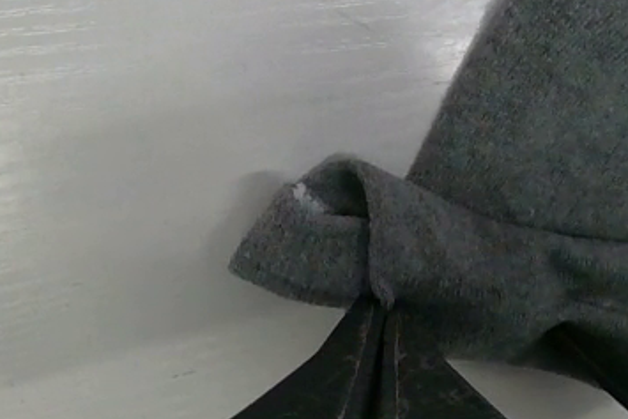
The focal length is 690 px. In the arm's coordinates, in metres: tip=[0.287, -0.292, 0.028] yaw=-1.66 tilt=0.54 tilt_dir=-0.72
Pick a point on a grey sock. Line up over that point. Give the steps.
Grey sock: pixel (627, 91)
Going straight down, the gripper lands at: (365, 277)
Error right in the picture ≈ 0.060 m
Error up in the picture ≈ 0.040 m
Picture right, in the arm's axes = (cos(yaw), sin(yaw)) = (cos(-1.66), sin(-1.66)) = (-0.089, -0.996)
Picture up, in the arm's axes = (-sin(yaw), cos(yaw)) = (0.996, -0.089)
Move = error right × picture right + error up × picture up = 0.060 × (-0.089, -0.996) + 0.040 × (0.996, -0.089) = (0.035, -0.063) m
Target = tip + move = (0.287, -0.292) + (0.035, -0.063) = (0.322, -0.355) m
Distance to move = √(0.035² + (-0.063)²) = 0.072 m
Lined up before moving (within 0.02 m)? 0.072 ≥ 0.02, so no
